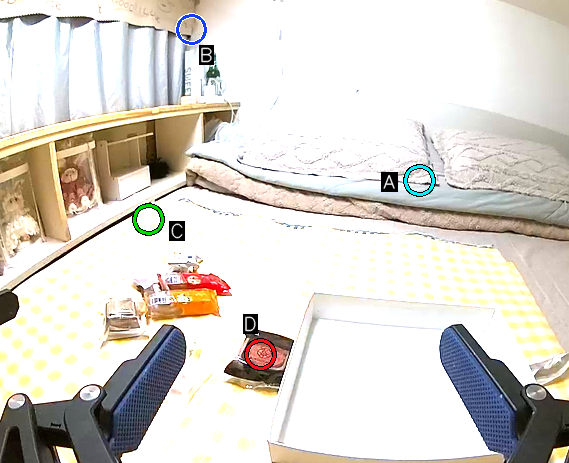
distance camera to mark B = 53 inches
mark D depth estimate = 16 inches
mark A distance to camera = 38 inches
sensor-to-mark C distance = 32 inches
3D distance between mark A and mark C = 34 inches
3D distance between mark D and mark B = 65 inches
